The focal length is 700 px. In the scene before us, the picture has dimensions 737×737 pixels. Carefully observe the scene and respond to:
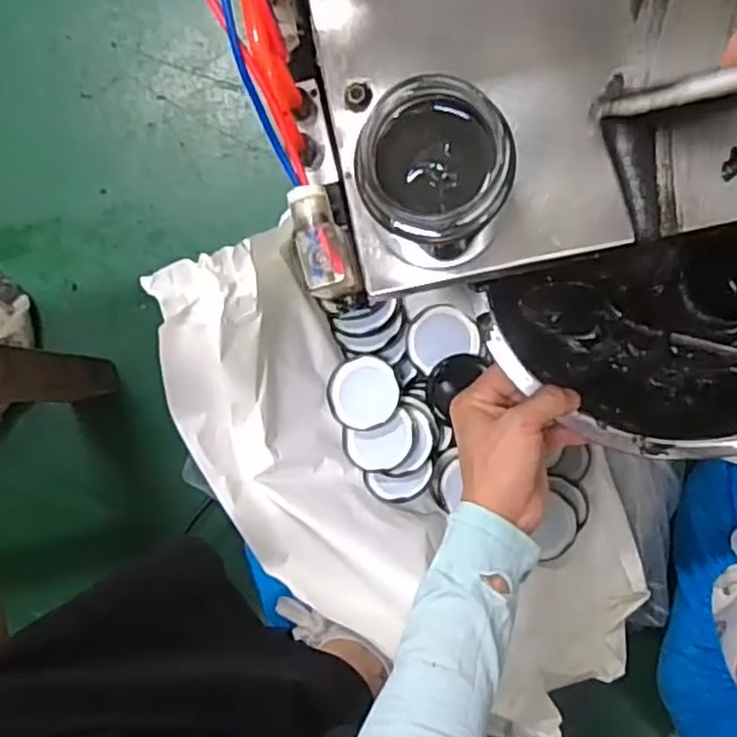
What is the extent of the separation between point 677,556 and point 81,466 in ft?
1.85

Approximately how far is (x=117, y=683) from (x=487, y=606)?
18.2cm

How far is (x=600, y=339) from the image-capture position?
1.528ft

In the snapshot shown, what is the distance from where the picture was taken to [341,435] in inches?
24.19

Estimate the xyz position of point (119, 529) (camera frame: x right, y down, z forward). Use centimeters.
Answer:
(-23.8, 16.0, 68.7)

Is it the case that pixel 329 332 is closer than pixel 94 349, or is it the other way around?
pixel 329 332

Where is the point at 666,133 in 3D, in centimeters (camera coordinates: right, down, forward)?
(14.5, -11.2, 33.9)

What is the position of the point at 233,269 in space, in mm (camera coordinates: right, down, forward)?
(-92, -66, 510)

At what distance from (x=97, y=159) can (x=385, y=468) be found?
405mm

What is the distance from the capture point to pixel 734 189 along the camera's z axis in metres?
0.33

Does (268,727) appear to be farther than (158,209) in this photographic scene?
No

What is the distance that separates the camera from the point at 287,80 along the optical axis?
33.5cm

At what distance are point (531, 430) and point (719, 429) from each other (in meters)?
0.15

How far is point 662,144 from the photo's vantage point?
339 mm

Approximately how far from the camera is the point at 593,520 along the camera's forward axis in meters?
0.60

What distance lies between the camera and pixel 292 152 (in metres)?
0.33

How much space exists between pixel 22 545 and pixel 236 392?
0.956 feet

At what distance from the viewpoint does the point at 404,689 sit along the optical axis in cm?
34.4

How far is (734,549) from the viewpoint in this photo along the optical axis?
53.3cm

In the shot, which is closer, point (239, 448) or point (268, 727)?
point (268, 727)

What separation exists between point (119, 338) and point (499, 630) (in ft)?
1.59

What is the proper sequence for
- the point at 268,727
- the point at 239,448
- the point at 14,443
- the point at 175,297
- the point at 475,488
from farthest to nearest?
the point at 14,443 → the point at 239,448 → the point at 175,297 → the point at 475,488 → the point at 268,727

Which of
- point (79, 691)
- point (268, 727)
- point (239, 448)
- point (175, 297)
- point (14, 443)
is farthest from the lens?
point (14, 443)
